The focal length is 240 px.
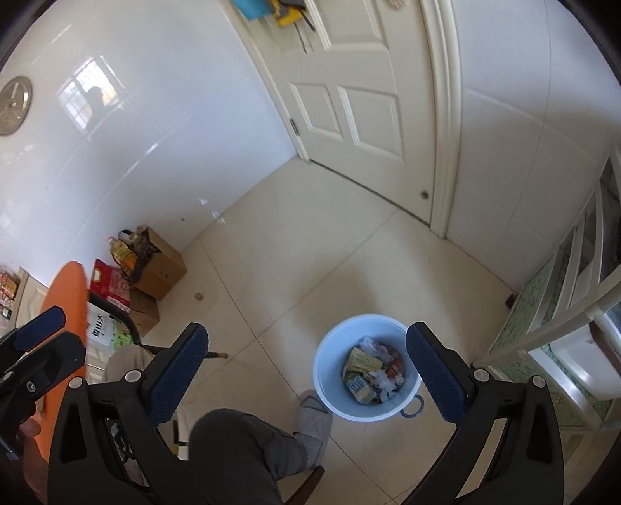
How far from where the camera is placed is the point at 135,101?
2.277 feet

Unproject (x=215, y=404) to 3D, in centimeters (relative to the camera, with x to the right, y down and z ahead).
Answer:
(-35.2, 58.2, 76.2)

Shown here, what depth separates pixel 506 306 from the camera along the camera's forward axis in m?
0.605

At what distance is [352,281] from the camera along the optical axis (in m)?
0.875

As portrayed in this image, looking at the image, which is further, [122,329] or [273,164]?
[273,164]

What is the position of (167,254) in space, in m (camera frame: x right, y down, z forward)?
(-0.709, -0.010, 1.096)

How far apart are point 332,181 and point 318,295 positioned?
0.616m

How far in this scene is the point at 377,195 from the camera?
1050 millimetres

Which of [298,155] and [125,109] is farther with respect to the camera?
[298,155]

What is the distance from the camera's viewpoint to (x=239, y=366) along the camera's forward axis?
0.825 meters

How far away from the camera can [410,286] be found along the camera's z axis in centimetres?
78.6

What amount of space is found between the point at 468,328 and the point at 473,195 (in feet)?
1.391

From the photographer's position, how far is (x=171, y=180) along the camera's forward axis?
3.433 ft

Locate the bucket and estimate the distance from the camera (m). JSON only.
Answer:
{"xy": [330, 349], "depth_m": 0.556}

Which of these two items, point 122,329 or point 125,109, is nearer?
point 125,109

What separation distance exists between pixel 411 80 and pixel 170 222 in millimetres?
1274

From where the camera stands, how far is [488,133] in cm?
37.8

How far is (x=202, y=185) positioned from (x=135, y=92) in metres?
0.641
